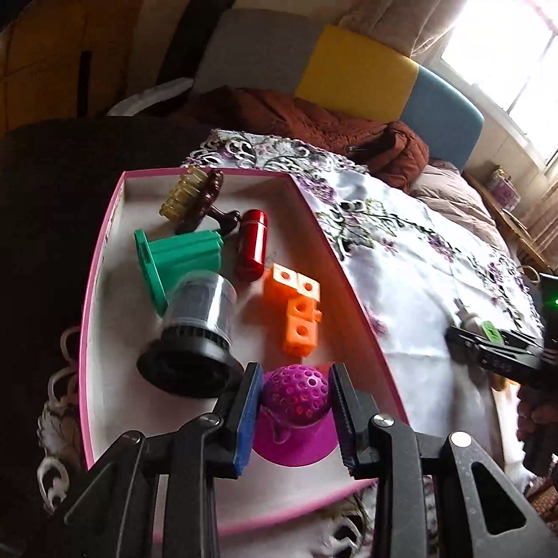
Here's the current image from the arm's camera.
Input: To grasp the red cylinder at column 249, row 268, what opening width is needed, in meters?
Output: 0.022
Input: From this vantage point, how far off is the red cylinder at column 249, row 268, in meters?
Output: 0.196
